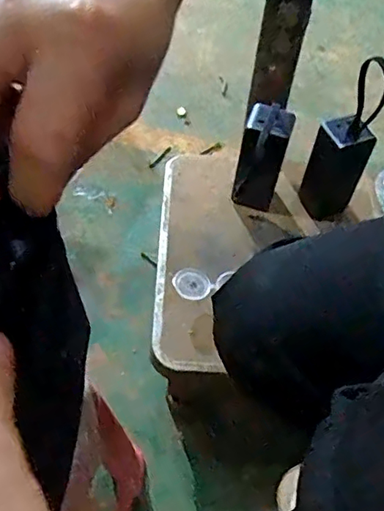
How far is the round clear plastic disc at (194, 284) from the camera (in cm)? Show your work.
Edges: (171, 284), (213, 284)
Actual size: about 4.8 cm
Apparent size = 213 - 171 = 42 px
Focal length: about 530 px
Depth = focal length * actual size / apparent size = 530 * 4.8 / 42 = 60.6 cm
